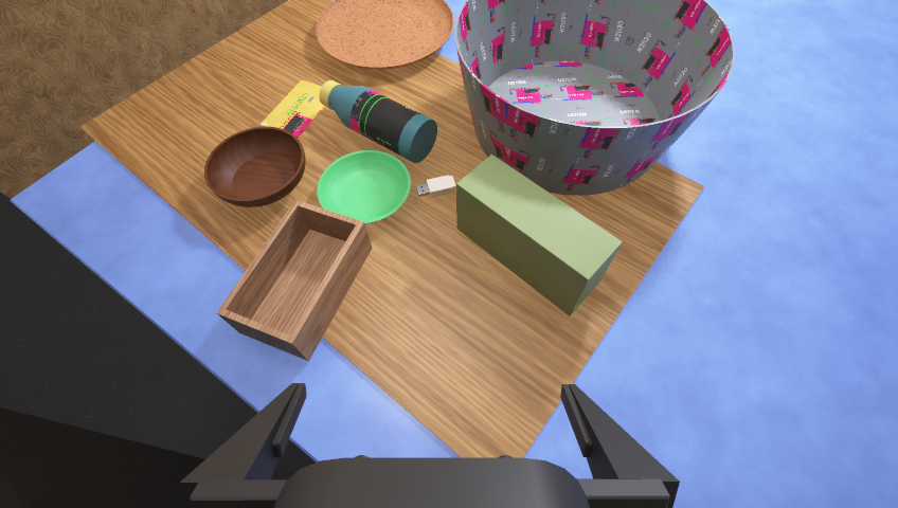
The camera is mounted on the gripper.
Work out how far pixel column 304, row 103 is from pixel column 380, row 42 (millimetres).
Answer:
138 mm
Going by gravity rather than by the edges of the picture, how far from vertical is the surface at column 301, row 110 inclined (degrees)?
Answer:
90 deg
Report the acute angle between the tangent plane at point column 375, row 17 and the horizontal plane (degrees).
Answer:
0 deg
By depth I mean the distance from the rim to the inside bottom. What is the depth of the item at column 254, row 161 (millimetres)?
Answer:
25 mm
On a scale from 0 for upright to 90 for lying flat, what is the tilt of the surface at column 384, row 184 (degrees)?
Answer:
88 deg
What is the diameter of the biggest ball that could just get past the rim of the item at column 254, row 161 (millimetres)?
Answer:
95 mm
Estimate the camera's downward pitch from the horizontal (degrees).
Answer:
59 deg
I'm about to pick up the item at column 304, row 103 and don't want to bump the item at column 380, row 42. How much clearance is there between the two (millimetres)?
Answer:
36 mm
